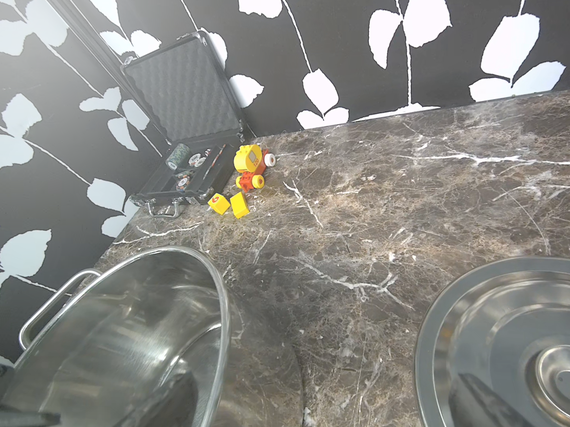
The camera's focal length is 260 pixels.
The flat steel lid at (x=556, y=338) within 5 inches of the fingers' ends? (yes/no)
no

